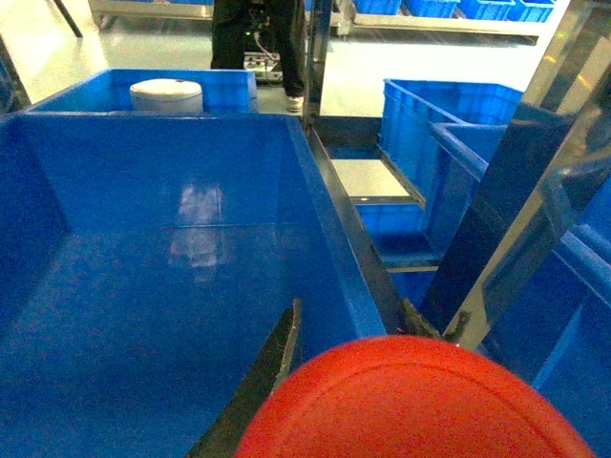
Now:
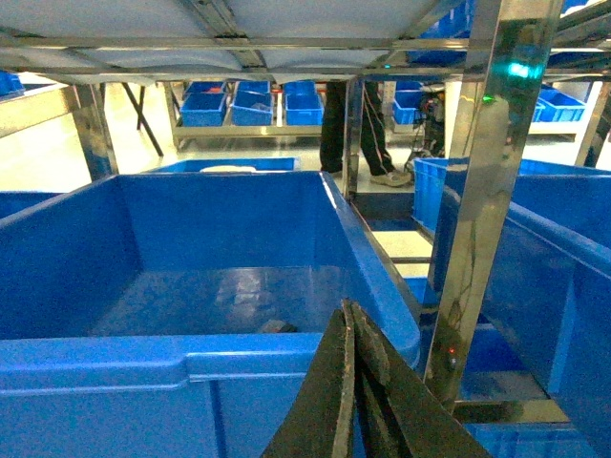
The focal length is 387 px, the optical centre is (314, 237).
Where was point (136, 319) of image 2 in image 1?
[69, 306]
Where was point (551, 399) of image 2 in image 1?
hidden
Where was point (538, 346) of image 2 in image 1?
[525, 351]
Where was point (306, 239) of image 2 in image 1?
[269, 194]
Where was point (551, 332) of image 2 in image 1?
[544, 344]
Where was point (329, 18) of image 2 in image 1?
out of view
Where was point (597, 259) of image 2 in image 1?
out of view
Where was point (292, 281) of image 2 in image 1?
[253, 245]
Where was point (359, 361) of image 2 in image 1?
on the gripper
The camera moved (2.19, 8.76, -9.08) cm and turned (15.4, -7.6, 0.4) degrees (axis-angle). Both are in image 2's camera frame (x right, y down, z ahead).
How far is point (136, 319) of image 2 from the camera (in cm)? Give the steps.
In image 1: (69, 306)
Lens distortion: small
Corrected for the turn = (69, 306) rotated by (-15.4, 7.6, -0.4) degrees = (119, 414)
Parallax in y = 414 - 319 = 95 px
Pixels from centre = 414 - 237 = 177 px
Depth = (focal length · move down - pixels from centre · move ahead) / parallax = (387 · 8.76 - 177 · (-9.08)) / 95 = (3390.12 - (-1607.16)) / 95 = 4997.28 / 95 = 52.6 cm
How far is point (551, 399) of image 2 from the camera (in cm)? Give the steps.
In image 1: hidden, so can't triangulate
Estimated depth ≈ 38.4 cm
